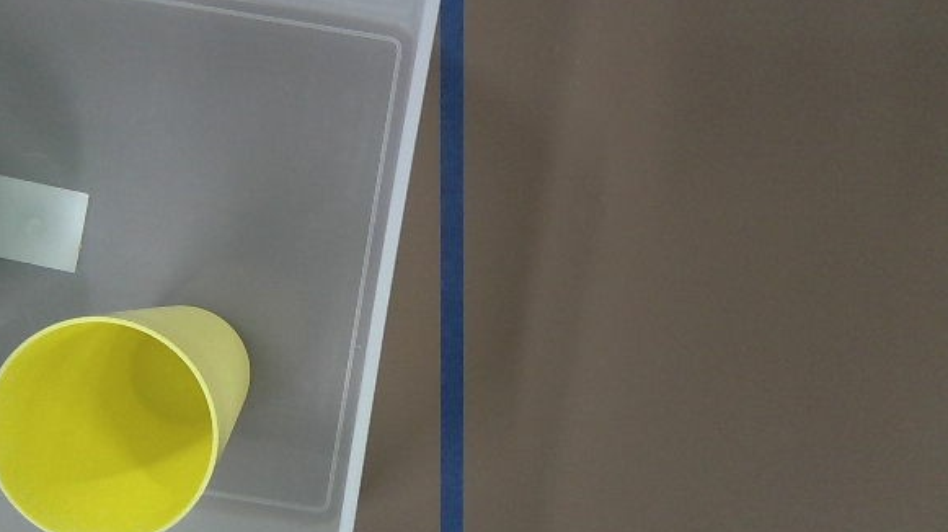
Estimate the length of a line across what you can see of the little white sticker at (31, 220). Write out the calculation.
Real size ≈ 3.4 cm
Edges: (23, 261), (39, 184)
Size in pixels = √((39 - 23)² + (261 - 184)²) = 79 px
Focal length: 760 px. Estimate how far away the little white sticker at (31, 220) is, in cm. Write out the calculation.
Depth = focal length × real size / size in pixels = 760 × 3.4 / 79 = 32.7 cm
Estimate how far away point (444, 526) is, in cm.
33.2
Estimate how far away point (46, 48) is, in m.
0.320
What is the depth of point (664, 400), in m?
0.329
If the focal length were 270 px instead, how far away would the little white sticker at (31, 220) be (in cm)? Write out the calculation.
Depth = focal length × real size / size in pixels = 270 × 3.4 / 79 = 11.6 cm
